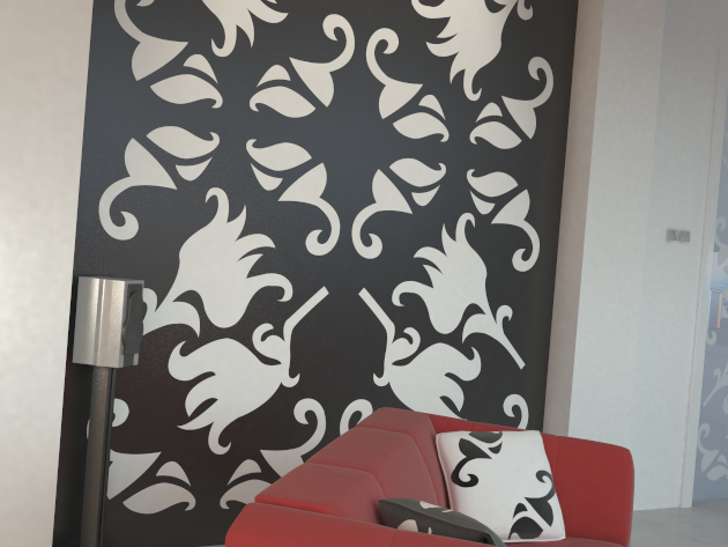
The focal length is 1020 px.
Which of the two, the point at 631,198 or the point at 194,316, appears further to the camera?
the point at 631,198

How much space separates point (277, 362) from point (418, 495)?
61.3 inches

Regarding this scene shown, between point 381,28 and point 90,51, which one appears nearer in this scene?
point 90,51

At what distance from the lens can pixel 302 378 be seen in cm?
452

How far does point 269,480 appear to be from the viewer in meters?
4.48

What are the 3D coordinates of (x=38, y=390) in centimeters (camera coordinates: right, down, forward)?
(-118, 43, 382)

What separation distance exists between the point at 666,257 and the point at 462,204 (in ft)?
4.42

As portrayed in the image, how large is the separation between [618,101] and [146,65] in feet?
7.53

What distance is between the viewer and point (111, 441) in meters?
4.15

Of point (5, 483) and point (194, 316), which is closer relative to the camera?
point (5, 483)

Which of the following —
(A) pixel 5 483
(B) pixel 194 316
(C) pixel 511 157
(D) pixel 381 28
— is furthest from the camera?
(C) pixel 511 157

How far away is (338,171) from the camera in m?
4.54

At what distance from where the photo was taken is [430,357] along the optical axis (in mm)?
4817

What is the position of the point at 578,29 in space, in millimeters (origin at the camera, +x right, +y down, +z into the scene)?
(1075, -1223, 5077)

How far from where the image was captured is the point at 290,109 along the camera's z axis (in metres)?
4.41

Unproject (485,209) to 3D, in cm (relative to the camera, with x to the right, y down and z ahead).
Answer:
(59, -31, 491)

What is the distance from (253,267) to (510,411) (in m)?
1.54

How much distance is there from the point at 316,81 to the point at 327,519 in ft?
8.55

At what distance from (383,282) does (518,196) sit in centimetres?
85

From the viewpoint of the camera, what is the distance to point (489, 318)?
4.96 metres

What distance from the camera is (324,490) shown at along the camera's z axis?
244 centimetres

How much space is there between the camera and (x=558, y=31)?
5042 mm

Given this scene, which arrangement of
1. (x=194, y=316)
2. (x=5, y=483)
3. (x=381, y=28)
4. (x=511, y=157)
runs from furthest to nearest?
(x=511, y=157) → (x=381, y=28) → (x=194, y=316) → (x=5, y=483)
